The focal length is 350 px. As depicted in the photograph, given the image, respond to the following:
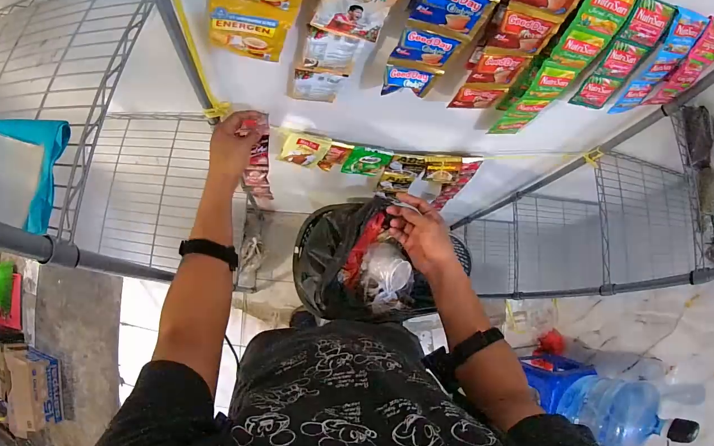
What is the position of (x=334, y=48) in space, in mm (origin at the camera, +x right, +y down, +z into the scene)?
(-29, -236, 422)

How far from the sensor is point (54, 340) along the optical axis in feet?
3.797

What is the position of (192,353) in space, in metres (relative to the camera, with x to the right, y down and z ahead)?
(-0.176, 0.147, 0.327)

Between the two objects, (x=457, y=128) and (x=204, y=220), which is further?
(x=457, y=128)

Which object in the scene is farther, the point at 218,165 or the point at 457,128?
the point at 457,128

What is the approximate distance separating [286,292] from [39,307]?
1383mm

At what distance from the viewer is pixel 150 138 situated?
2.014 feet

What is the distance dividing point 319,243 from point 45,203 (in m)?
0.804

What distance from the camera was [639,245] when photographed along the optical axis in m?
0.657

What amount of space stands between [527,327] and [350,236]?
46.06 inches

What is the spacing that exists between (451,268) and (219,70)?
0.487 meters

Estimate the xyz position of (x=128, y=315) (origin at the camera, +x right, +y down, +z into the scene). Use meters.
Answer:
(-1.004, 0.439, 1.252)

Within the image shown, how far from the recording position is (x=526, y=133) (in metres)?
0.714

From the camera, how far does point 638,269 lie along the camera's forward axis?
626mm

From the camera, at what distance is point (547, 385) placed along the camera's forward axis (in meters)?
1.074

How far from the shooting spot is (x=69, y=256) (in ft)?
0.695

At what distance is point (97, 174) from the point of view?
22.80 inches

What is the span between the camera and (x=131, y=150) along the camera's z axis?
604 mm

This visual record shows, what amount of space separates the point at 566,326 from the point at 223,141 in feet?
5.832

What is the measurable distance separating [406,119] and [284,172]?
0.527 meters

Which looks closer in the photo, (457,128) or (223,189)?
(223,189)
